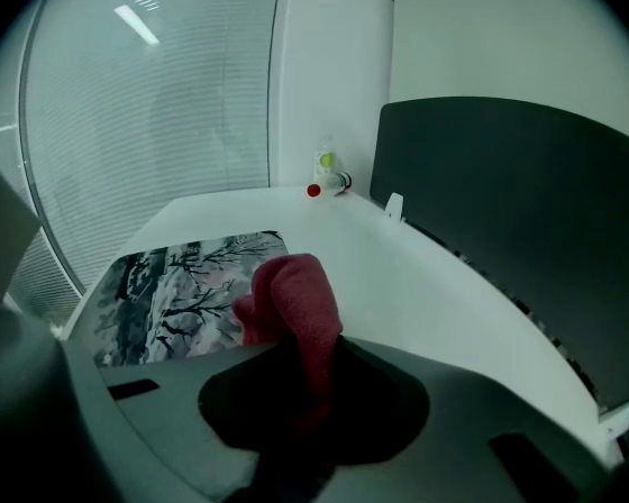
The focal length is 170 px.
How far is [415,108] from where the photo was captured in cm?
23.3

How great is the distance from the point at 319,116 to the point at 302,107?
6.5 cm

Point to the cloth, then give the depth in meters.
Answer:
(292, 301), 0.108 meters

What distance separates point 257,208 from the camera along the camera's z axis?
1.266 ft

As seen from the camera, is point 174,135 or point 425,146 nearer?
point 425,146

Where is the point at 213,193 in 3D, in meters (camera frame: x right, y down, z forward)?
(-0.334, -0.191, 0.501)

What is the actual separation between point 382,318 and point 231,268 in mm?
185

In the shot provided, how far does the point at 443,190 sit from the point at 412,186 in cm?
7.1

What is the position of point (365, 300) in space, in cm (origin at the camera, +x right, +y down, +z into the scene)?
(5.4, 5.2, 17.3)

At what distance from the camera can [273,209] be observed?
38.4 centimetres

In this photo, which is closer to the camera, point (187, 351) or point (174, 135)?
point (187, 351)

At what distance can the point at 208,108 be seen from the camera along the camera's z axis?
0.404 m

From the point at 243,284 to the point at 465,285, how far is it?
0.293 meters

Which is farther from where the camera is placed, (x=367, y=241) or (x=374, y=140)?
(x=374, y=140)

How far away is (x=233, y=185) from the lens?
22.46 inches

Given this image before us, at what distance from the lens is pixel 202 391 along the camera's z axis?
0.131 feet

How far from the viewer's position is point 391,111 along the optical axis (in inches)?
11.40

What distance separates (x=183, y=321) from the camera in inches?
5.34
